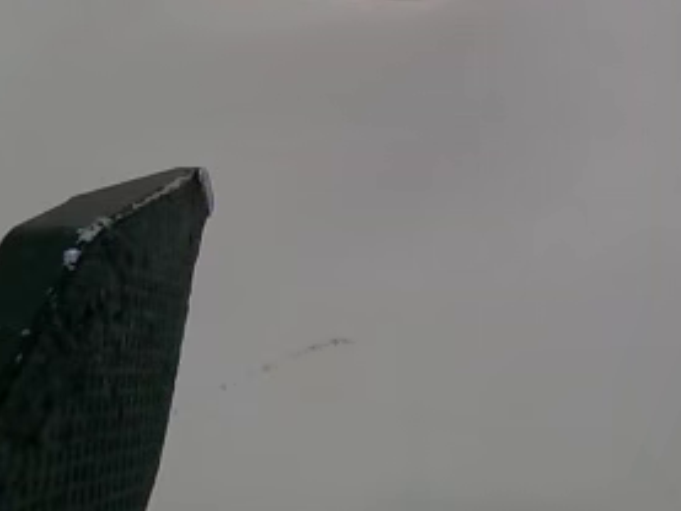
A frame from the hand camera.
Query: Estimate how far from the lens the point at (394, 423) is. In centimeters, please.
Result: Approximately 15.5 centimeters
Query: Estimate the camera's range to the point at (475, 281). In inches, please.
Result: Approximately 6.4 inches
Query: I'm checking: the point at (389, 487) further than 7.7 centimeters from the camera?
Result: Yep
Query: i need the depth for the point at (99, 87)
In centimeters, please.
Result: Approximately 16.8 centimeters
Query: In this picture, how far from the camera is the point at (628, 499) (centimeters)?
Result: Approximately 15.1 centimeters
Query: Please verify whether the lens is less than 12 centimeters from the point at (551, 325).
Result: Nope
